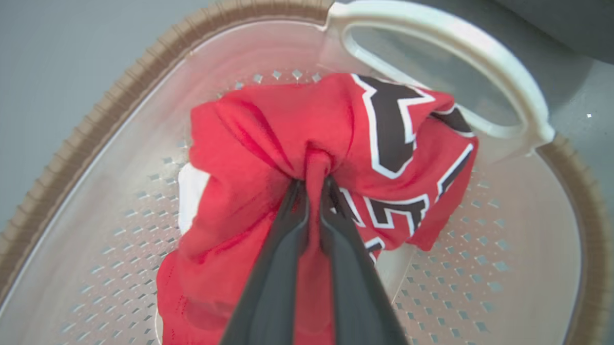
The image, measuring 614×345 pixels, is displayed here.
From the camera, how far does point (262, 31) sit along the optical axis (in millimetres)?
125

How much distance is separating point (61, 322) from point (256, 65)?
18.1 centimetres

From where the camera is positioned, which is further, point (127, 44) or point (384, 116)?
point (127, 44)

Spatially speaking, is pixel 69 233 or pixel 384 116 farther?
pixel 69 233

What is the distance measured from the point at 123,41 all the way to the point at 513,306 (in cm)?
42.8

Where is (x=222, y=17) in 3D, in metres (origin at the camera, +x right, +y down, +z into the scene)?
(-0.037, -0.068, 0.108)

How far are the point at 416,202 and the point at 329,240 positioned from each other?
0.055 metres

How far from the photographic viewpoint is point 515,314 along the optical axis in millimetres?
133

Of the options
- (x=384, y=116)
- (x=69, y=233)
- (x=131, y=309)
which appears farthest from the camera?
(x=131, y=309)

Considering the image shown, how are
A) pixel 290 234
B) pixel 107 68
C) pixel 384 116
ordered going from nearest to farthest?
pixel 290 234
pixel 384 116
pixel 107 68

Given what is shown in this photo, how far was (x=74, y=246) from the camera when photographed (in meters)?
0.122

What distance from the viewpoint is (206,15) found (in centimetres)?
10.3

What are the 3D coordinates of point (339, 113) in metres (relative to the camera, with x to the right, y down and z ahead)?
(0.013, -0.023, 0.098)

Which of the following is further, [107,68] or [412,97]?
[107,68]

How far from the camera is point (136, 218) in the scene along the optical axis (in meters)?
0.151

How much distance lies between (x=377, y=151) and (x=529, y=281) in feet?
0.395

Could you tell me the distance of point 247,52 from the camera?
13.4 cm

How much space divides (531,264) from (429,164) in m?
0.089

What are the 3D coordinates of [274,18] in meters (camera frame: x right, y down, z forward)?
(-0.016, -0.076, 0.121)

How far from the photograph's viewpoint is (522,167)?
129mm

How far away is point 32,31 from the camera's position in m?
0.284

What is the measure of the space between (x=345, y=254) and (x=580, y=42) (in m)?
0.330

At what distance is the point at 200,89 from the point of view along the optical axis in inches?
5.25
